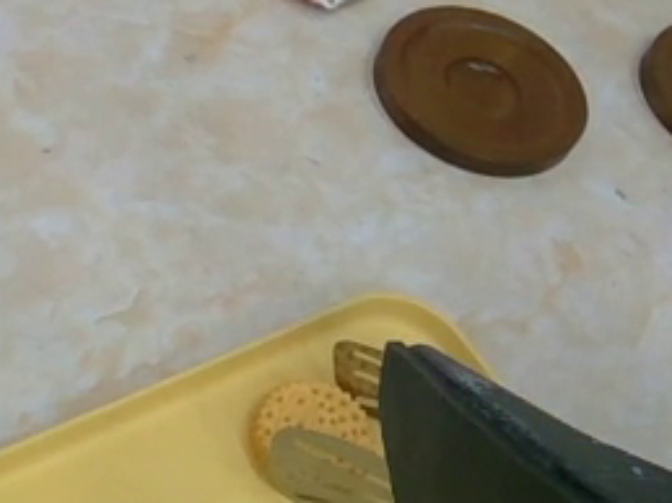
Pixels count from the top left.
Question: What's the depth of the surface at x=538, y=245 in this frame? A rough figure will do.
Answer: Approximately 57 cm.

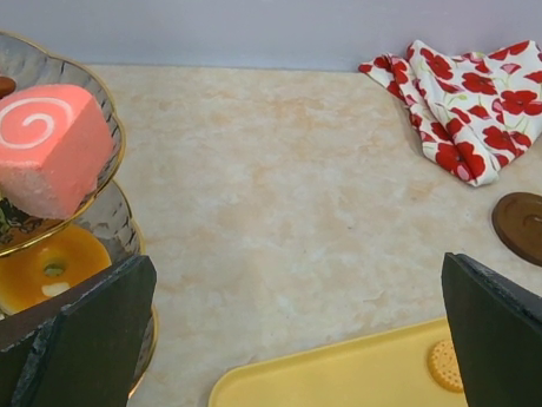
Question: What's the depth of the surface at x=222, y=21 in this frame? A rough figure will do.
Answer: Approximately 72 cm.

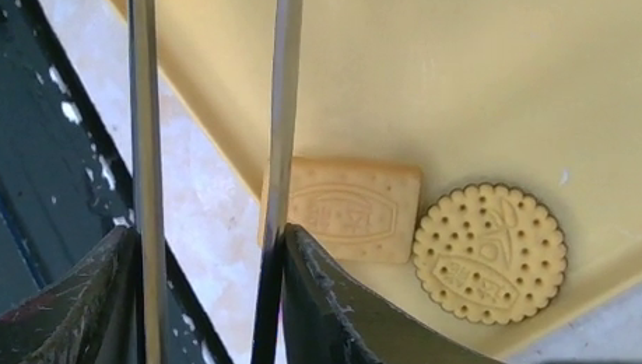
Question: What's the depth of the surface at x=635, y=17 in this frame? A rough figure will do.
Answer: Approximately 21 cm.

